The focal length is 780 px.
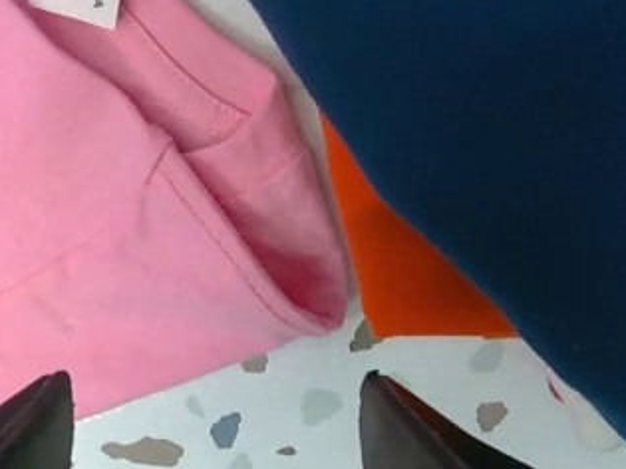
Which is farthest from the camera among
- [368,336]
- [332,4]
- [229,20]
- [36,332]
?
[36,332]

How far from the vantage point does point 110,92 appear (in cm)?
23.0

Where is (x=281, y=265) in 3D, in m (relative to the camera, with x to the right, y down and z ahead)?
(-0.010, 0.009, 0.238)

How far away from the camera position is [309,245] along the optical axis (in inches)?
9.23

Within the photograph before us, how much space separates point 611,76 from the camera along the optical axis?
12.4cm

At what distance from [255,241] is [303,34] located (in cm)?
11.6

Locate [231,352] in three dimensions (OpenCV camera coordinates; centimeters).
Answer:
(-2.6, 3.8, 25.0)

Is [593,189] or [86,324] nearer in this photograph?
[593,189]

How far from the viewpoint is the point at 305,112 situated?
224 mm

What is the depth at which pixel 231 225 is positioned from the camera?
232 mm

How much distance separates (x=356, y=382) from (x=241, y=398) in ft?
0.128

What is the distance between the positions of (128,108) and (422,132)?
0.413 feet

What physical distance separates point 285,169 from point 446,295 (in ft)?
0.249

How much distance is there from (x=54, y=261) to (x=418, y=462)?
0.180 meters

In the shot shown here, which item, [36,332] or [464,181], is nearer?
[464,181]

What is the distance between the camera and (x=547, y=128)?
128 mm

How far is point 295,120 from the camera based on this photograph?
0.739 ft

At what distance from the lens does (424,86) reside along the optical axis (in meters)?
0.127

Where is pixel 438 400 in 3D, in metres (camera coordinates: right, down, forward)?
(0.038, 0.051, 0.243)

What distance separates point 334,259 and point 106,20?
3.75 inches

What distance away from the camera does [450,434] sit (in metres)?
0.108

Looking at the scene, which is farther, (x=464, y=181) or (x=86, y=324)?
(x=86, y=324)

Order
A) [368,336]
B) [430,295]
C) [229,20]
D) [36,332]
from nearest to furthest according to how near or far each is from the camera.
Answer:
[430,295] < [229,20] < [368,336] < [36,332]
